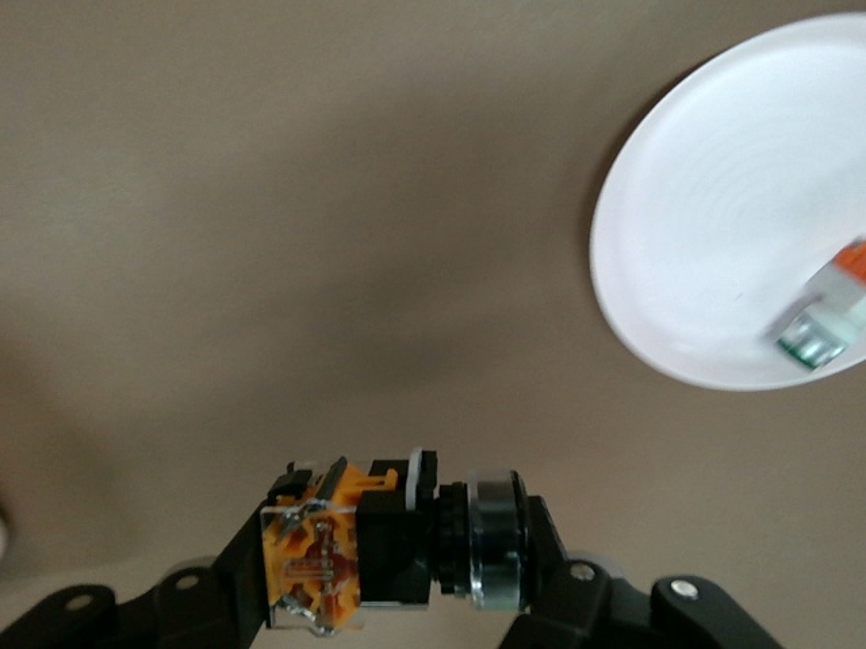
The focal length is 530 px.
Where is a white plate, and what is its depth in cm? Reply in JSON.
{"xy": [732, 196], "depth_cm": 26.5}
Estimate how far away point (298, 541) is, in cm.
12.7
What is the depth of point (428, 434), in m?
0.361
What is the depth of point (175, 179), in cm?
29.3
